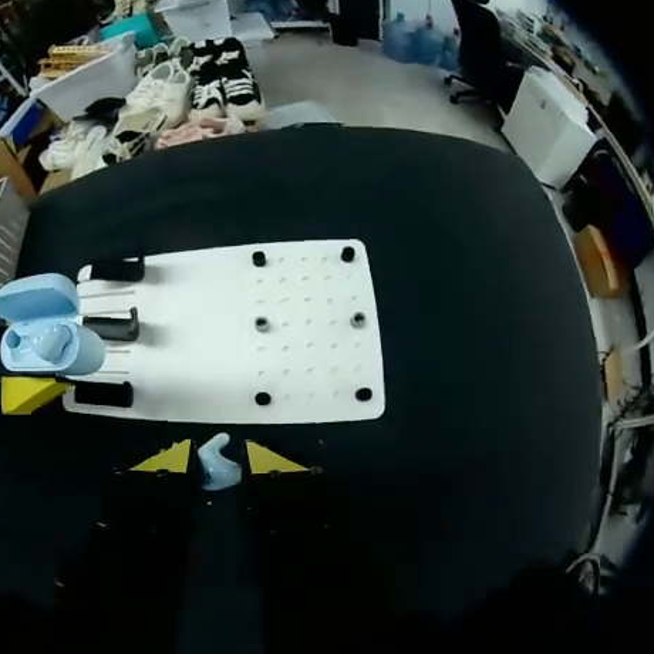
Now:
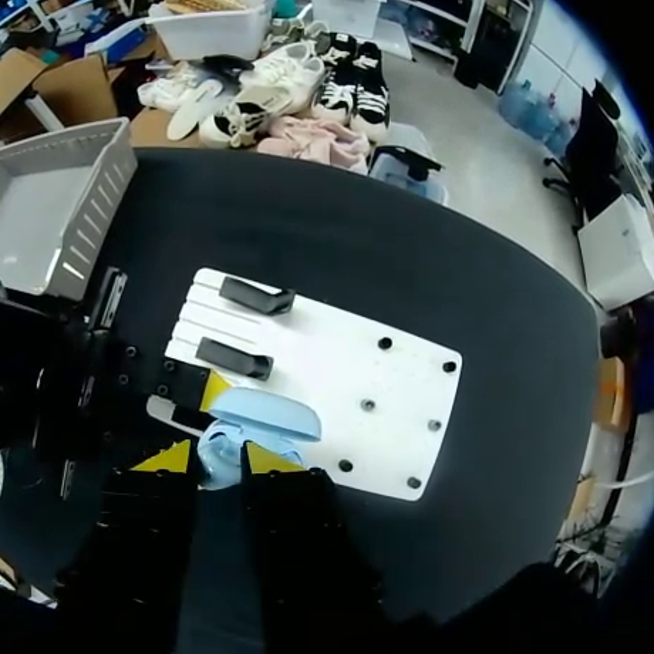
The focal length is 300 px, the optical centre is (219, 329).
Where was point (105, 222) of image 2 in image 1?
[11, 265]
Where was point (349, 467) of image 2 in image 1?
[266, 399]
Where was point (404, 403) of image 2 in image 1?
[306, 308]
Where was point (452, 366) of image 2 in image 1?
[351, 252]
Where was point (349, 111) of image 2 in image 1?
[221, 104]
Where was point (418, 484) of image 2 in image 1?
[369, 393]
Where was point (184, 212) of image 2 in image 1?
[66, 232]
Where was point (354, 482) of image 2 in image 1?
[282, 416]
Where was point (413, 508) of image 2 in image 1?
[380, 428]
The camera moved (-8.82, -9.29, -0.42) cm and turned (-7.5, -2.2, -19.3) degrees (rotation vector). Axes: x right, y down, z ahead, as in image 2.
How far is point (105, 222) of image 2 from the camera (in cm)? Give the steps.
Same point in image 1: (11, 265)
Lens distortion: too large to triangulate
Depth by eye ≈ 34.4 cm
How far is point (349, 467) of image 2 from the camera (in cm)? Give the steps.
Same point in image 1: (266, 399)
Lens distortion: too large to triangulate
Depth by eye ≈ 24.0 cm
